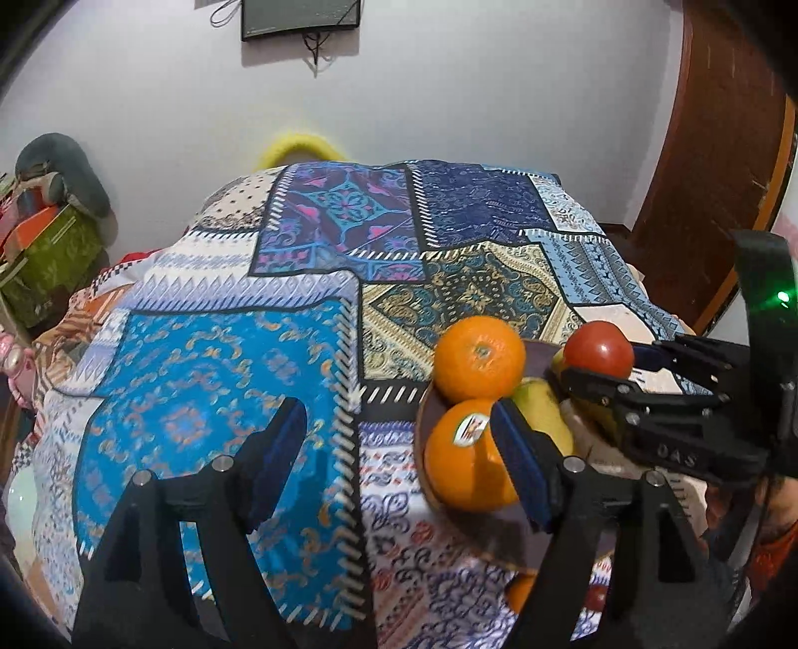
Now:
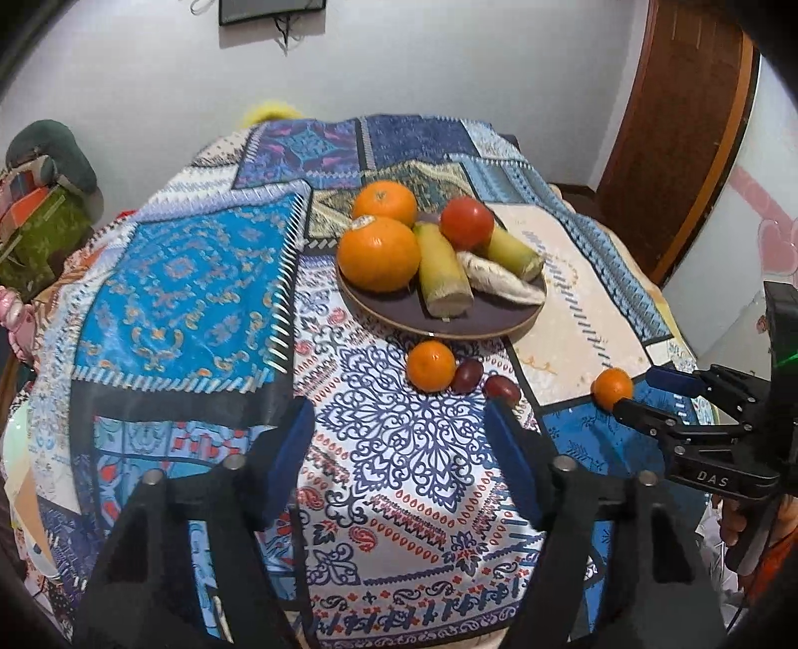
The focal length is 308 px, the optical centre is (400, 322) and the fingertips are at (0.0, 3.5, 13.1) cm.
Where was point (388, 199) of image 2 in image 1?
[493, 358]
